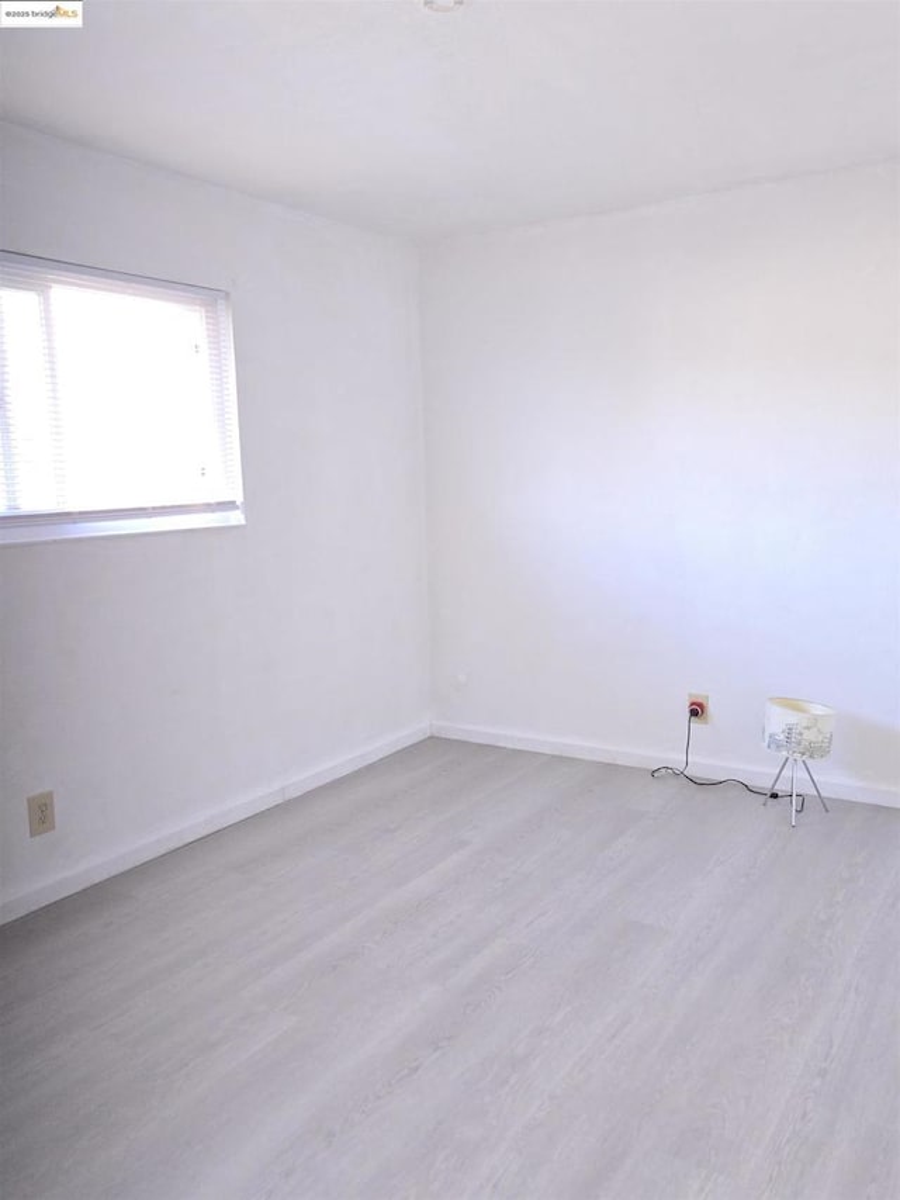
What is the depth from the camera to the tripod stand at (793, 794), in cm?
344.5
